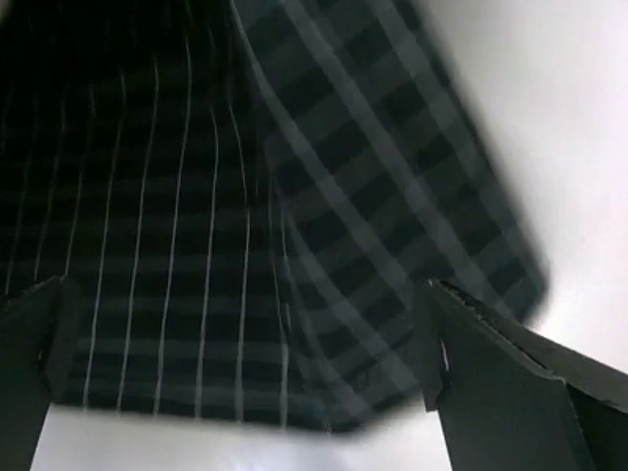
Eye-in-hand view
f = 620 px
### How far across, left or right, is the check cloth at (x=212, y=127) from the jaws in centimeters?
Left by 1.6 cm

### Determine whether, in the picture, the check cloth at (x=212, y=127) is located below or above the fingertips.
Above

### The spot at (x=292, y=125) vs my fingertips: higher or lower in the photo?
Higher

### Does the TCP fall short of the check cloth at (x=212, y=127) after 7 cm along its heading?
Yep

